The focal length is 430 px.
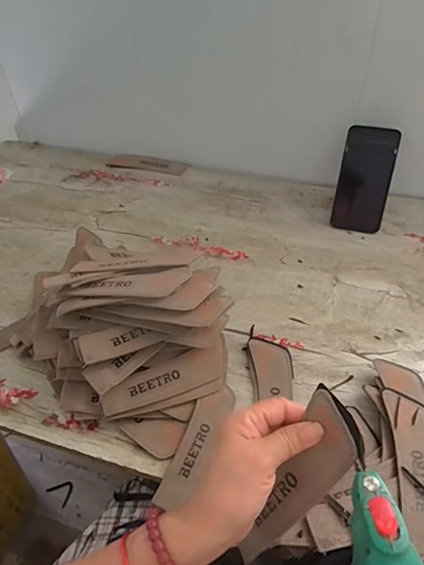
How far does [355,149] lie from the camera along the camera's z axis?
2.374 ft

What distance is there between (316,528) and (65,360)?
329 millimetres

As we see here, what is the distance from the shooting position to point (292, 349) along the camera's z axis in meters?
0.59

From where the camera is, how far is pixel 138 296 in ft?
1.63

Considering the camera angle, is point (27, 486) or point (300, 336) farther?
point (27, 486)

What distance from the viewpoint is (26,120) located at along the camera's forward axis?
0.99 m

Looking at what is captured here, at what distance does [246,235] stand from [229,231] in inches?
1.23

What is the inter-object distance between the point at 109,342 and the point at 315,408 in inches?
10.46

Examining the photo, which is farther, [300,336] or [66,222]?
[66,222]

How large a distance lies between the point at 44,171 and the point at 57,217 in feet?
0.62

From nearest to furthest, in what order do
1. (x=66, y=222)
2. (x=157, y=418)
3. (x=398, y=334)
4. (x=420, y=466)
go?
(x=420, y=466)
(x=157, y=418)
(x=398, y=334)
(x=66, y=222)

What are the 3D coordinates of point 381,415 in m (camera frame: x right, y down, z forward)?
(0.196, 0.154, 0.500)

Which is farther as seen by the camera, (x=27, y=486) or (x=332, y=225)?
(x=27, y=486)

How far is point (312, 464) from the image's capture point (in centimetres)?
32.5

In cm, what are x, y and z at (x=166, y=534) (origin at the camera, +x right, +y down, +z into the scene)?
(-3.1, 17.2, 29.6)

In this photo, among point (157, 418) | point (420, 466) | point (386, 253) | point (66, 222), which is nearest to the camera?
point (420, 466)

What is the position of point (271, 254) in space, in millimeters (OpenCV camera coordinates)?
(100, -47, 722)

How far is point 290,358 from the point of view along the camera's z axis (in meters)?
0.56

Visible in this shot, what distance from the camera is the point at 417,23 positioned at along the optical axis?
0.63 meters

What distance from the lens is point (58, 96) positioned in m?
0.95

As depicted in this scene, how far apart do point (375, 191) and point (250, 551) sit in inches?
23.08

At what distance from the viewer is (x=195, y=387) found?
52.4cm

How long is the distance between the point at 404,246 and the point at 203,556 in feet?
1.95
